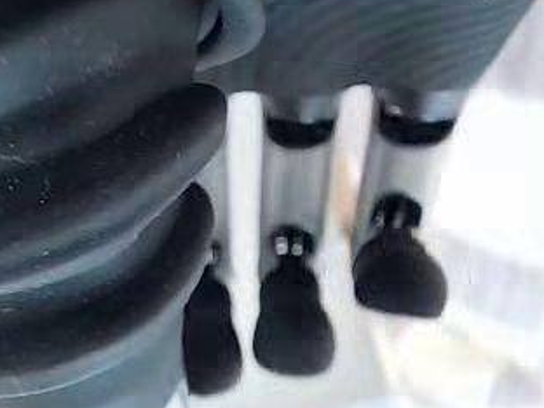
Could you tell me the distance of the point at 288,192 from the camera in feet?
0.455

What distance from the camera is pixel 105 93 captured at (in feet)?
0.201

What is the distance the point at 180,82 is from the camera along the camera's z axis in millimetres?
74

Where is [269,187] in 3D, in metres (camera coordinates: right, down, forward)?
(-0.001, -0.004, 0.140)

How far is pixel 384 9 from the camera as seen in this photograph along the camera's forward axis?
10.9 centimetres

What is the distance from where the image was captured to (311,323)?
13.0 cm

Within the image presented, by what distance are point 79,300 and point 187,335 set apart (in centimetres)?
4.3

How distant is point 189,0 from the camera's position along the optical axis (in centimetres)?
6.9

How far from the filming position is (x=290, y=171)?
13.8 centimetres

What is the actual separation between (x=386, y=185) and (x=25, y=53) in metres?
0.106

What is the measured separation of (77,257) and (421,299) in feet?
0.309

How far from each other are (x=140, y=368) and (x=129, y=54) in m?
0.050

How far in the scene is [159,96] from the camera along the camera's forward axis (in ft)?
0.225

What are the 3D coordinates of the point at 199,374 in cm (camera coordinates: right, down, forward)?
(-1.6, 3.8, 11.2)

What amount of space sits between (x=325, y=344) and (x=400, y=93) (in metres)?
0.063

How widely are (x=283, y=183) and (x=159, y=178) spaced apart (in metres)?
0.078

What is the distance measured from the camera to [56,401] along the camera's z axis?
0.079 m

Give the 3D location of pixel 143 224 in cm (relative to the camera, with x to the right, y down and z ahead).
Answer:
(-1.6, 0.3, 6.4)
